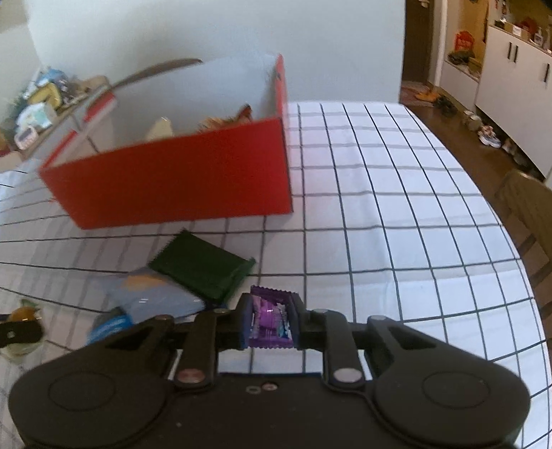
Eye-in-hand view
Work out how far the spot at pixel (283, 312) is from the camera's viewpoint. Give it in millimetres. 128 millimetres
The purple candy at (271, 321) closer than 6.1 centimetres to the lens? no
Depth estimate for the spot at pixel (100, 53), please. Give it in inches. 31.2 inches
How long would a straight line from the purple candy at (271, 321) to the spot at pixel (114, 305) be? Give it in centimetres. 18.0 centimetres
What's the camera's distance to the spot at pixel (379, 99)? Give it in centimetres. 105.1 centimetres
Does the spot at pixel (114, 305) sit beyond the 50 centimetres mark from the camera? no
